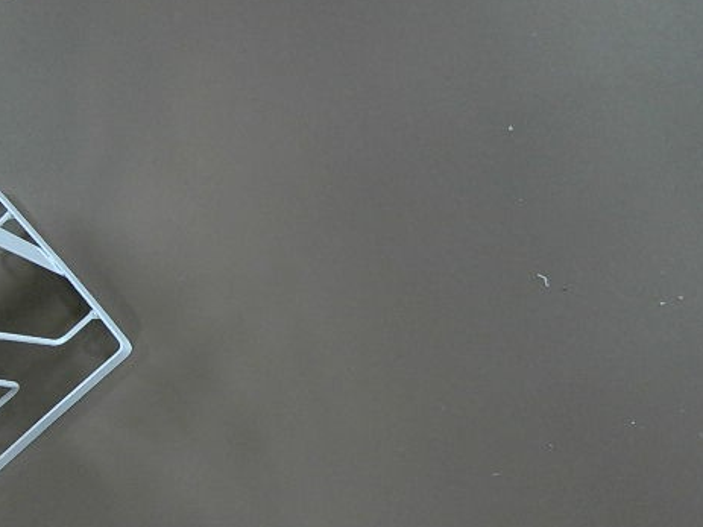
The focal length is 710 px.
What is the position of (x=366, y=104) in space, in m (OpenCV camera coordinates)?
(0.008, -0.090, 0.407)

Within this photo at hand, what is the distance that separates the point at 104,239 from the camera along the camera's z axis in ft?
1.298

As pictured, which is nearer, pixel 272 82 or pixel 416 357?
pixel 416 357

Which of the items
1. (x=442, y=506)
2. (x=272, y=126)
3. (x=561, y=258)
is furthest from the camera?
(x=272, y=126)

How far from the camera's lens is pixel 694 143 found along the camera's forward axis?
1.290 ft

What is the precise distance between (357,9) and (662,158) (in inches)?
7.45

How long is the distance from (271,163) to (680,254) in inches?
8.83

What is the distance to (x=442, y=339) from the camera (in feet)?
1.229

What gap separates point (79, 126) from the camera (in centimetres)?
41.2

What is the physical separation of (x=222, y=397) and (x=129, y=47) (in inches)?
8.51

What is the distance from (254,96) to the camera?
411 mm

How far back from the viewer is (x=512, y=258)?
0.383 m

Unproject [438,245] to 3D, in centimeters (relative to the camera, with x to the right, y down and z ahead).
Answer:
(4.7, -1.0, 38.6)

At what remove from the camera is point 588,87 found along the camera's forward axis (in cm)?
40.3

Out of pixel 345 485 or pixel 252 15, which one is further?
pixel 252 15

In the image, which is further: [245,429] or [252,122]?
[252,122]

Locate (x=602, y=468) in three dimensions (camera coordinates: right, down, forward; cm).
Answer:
(12.5, 10.3, 35.6)

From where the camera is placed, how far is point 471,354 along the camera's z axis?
0.372 meters

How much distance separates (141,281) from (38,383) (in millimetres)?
79

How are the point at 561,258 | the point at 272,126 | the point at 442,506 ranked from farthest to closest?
1. the point at 272,126
2. the point at 561,258
3. the point at 442,506

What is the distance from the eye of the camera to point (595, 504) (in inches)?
13.88

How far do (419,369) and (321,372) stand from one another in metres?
0.052

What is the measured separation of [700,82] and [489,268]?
155 mm
